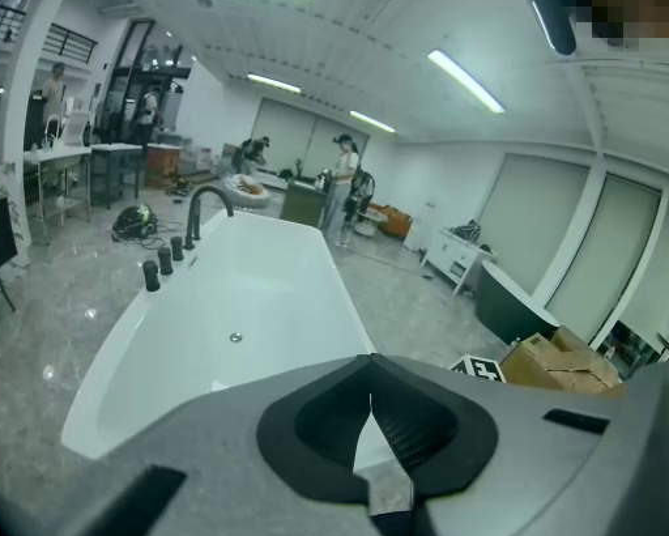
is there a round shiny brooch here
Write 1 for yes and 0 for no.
0
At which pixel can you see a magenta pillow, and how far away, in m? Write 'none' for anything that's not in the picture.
none
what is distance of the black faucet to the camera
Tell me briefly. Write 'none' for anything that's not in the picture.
0.73 m from the camera.
